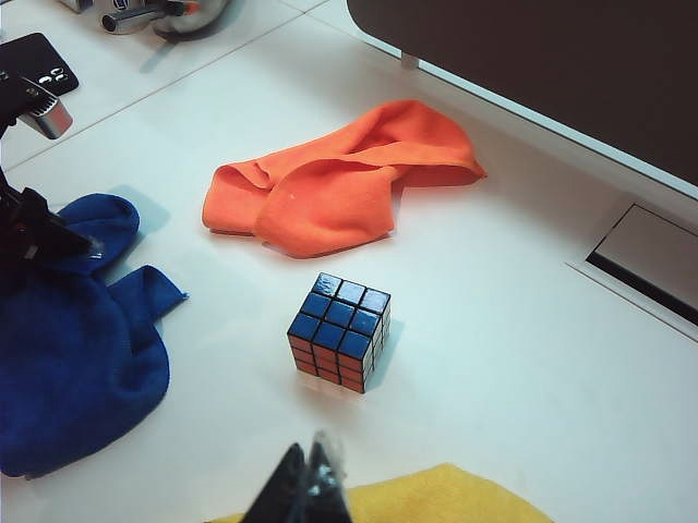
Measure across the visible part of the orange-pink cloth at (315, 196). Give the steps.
Actual size ≈ 26.3 cm
Edge pixels: (220, 233), (468, 138)
Apparent size = sqrt((468 - 220)^2 + (233 - 138)^2) = 266 px
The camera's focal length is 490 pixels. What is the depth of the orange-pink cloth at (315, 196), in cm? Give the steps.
Distance = focal length * actual size / apparent size = 490 * 26.3 / 266 = 48.4 cm
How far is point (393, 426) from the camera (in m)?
0.361
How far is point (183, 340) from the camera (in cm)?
41.0
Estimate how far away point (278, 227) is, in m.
0.443
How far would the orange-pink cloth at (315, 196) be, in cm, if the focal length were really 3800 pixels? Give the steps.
Distance = focal length * actual size / apparent size = 3800 * 26.3 / 266 = 375.7 cm
